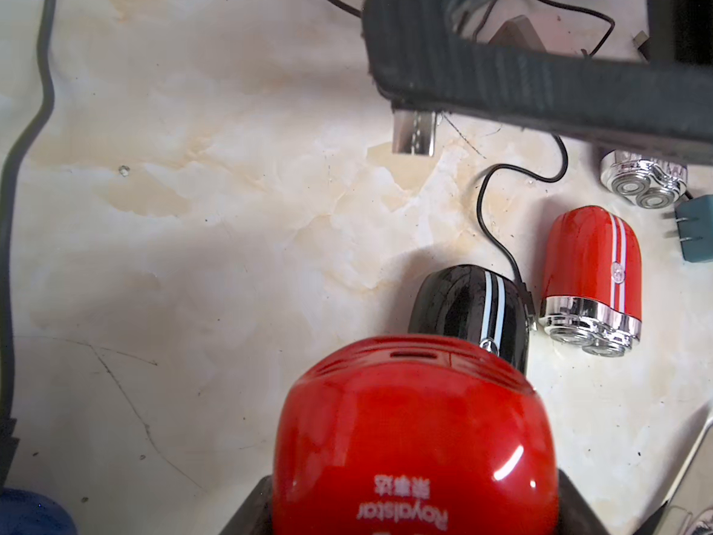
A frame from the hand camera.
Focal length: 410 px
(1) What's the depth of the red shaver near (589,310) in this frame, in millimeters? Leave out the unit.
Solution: 195
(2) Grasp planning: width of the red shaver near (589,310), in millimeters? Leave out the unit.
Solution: 50
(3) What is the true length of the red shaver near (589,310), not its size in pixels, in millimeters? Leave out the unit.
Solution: 71
